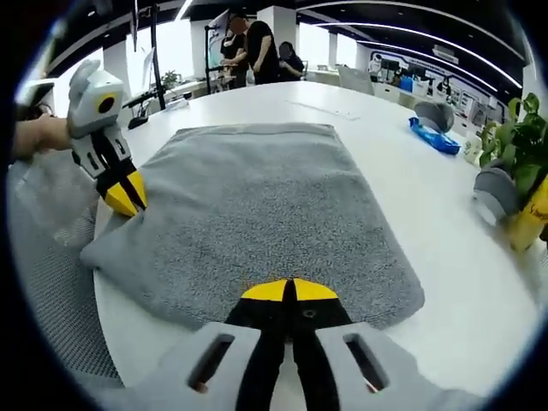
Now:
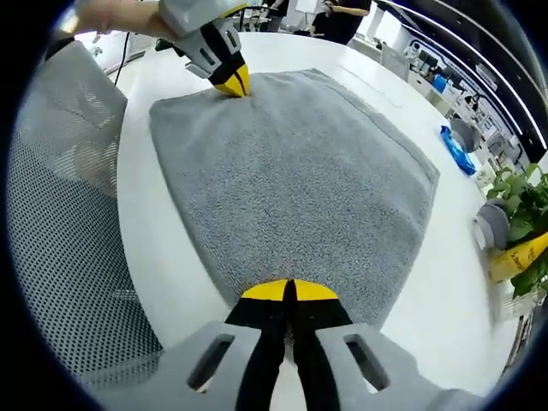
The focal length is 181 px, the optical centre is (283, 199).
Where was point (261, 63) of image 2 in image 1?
[212, 123]
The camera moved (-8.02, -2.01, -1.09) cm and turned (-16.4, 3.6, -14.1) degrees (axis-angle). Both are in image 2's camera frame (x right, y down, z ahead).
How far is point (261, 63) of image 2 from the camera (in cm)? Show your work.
Same point in image 1: (212, 123)
Lens distortion: too large to triangulate
Estimated depth ~ 31.1 cm
